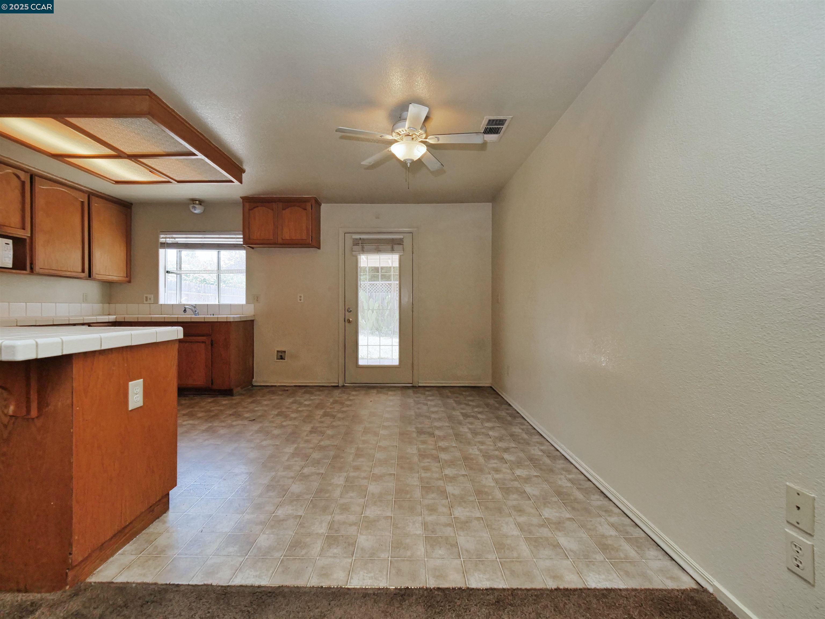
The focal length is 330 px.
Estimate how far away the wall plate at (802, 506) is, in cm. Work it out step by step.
Edge pixels: (787, 483), (813, 535)
Physical size ≈ 16.6 cm
Size in the image = √((813 - 787)² + (535 - 483)²) = 58 px
Depth = focal length × physical size / size in the image = 330 × 16.6 / 58 = 94.4 cm
